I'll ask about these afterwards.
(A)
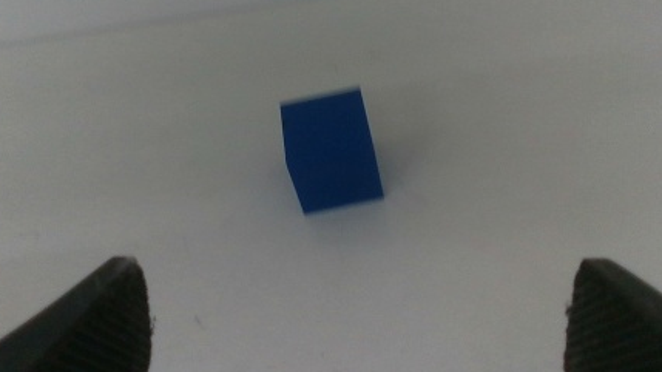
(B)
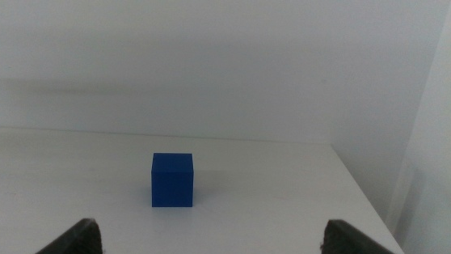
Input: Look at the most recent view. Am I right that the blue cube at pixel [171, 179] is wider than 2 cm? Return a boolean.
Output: True
